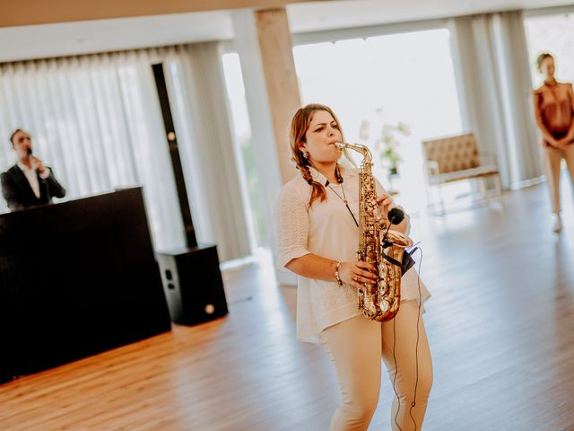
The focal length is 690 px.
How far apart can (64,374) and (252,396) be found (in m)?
1.73

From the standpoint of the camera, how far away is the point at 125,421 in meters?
3.73

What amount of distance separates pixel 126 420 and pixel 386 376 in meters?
1.44

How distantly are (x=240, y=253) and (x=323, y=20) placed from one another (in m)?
2.95

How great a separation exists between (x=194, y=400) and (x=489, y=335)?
178cm

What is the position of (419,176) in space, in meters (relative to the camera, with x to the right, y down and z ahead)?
(2.00, -0.59, 10.41)

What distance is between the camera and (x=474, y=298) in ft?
16.3

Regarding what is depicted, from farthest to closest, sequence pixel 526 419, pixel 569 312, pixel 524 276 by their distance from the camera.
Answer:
pixel 524 276
pixel 569 312
pixel 526 419

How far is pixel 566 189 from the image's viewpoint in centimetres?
929

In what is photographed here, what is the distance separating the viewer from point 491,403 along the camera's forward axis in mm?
3152

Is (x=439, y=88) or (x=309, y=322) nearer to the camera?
(x=309, y=322)

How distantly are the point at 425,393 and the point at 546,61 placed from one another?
15.9 ft

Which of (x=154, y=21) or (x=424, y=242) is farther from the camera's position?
(x=424, y=242)

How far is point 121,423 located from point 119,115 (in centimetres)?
472

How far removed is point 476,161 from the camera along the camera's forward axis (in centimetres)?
980

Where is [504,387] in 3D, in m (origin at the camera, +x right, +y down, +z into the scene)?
(1.04, 0.82, 3.31)

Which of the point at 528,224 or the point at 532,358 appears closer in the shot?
the point at 532,358

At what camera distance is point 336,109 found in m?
9.76

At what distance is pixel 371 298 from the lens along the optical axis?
2.20m

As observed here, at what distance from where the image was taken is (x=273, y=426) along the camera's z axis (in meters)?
3.33

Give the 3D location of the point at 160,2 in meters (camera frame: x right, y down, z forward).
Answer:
(-1.08, -1.82, 5.91)

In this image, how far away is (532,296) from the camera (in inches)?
187

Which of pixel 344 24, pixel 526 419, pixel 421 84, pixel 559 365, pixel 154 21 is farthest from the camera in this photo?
pixel 421 84
